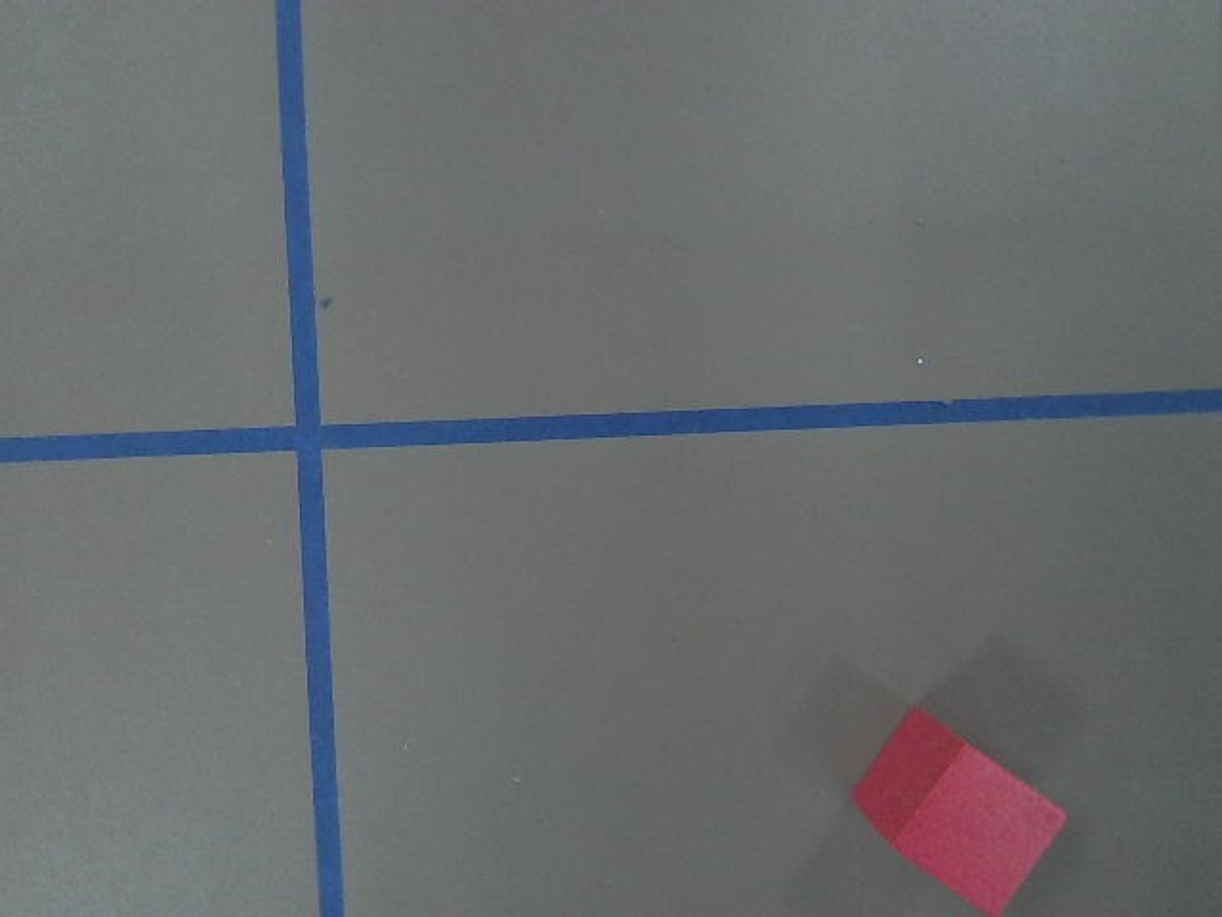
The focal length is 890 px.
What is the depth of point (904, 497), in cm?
38.9
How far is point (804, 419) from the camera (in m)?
0.386
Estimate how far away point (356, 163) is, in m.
0.377
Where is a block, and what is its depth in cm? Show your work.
Position in the image: (948, 807)
Edge pixels: (917, 865), (991, 760)
Apparent span = √((991 - 917)² + (865 - 760)²) = 128 px
Real span ≈ 4.9 cm
Distance from the camera = focal length × real span / apparent span = 890 × 4.9 / 128 = 34.1 cm
